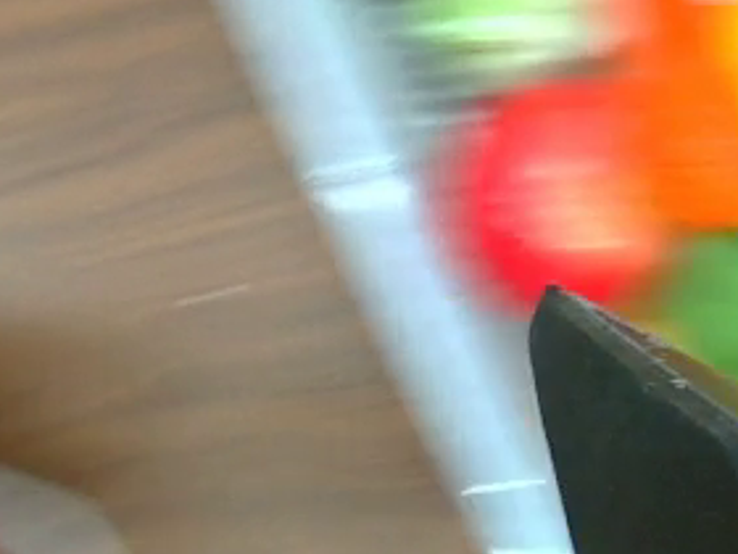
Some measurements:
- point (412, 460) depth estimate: 15.9 in
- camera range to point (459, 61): 13.6 in
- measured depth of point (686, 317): 11.4 in
